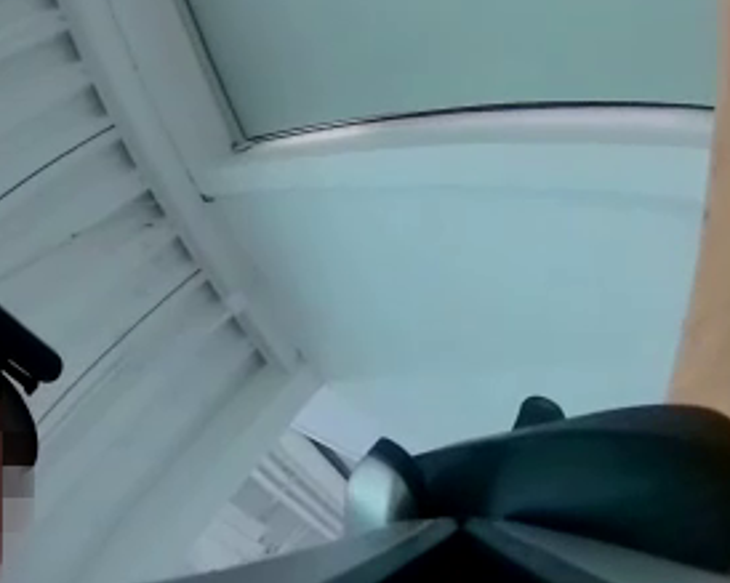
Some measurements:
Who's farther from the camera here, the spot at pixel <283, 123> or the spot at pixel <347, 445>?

The spot at pixel <347, 445>

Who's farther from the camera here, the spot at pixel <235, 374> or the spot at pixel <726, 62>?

The spot at pixel <235, 374>

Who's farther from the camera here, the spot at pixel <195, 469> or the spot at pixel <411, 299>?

The spot at pixel <195, 469>

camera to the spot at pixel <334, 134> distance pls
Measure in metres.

Around 1.16 metres

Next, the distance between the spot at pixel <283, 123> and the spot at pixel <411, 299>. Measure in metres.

Around 0.74 metres

